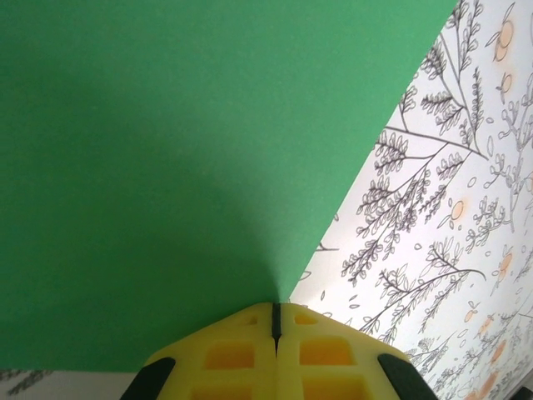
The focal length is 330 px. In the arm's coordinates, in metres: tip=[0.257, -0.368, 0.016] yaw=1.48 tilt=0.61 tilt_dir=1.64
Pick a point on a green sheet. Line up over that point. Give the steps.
Green sheet: pixel (187, 141)
Where the gripper would land: (270, 314)
Gap right in the image ≈ -0.020 m
Gap up in the image ≈ 0.053 m
Image right, in the arm's axes = (cos(yaw), sin(yaw)) = (cos(1.48), sin(1.48)) = (0.091, 0.996)
Image up, in the arm's axes = (-sin(yaw), cos(yaw)) = (-0.996, 0.091)
Move = gap right * image right + gap up * image up = -0.020 * (0.091, 0.996) + 0.053 * (-0.996, 0.091) = (-0.055, -0.015) m
Goal = tip + move = (0.257, -0.368) + (-0.055, -0.015) = (0.202, -0.383) m
Length of the move = sqrt((-0.055)^2 + (-0.015)^2) = 0.057 m
Lined up before the move (within 0.02 m)? 0.057 >= 0.02, so no
